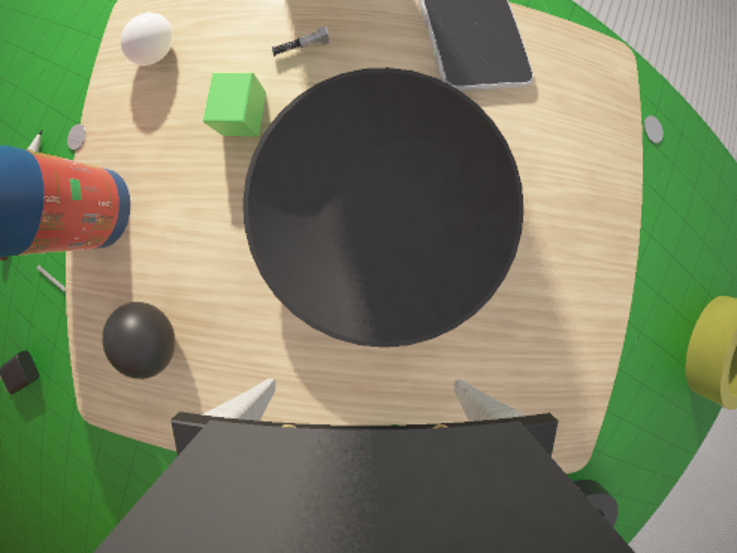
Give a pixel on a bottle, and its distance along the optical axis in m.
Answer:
[26,204], 0.123 m

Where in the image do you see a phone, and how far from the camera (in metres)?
[467, 14], 0.206 metres

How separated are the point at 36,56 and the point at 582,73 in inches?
18.98

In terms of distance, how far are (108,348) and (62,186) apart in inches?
3.94

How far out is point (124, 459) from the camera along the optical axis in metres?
0.247

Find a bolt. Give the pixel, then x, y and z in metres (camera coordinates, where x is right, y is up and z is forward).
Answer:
(302, 42), at (-0.043, 0.152, 0.205)

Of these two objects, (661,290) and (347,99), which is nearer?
(347,99)

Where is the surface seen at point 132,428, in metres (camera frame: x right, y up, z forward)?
(-0.193, -0.126, 0.243)

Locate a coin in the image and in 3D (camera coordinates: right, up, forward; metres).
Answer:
[76, 136], at (-0.230, 0.108, 0.212)

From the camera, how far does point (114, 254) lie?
0.227 meters

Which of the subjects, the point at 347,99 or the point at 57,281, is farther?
the point at 57,281

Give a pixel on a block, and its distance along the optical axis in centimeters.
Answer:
(235, 103), 18.5 centimeters

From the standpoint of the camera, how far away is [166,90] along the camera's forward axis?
0.214 metres

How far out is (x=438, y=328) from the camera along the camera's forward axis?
0.669 feet

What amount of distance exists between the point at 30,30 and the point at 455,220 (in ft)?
1.462

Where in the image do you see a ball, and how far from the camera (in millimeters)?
[138, 340], 188 millimeters

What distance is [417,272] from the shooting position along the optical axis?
0.749 feet

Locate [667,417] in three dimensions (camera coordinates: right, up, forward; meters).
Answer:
(0.290, -0.141, 0.258)

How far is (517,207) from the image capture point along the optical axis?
19.6 cm

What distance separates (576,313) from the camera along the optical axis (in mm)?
241

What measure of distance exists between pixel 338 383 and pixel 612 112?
0.289 meters

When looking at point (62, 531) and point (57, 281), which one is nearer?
point (57, 281)

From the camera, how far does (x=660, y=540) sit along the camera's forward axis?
4.109 ft
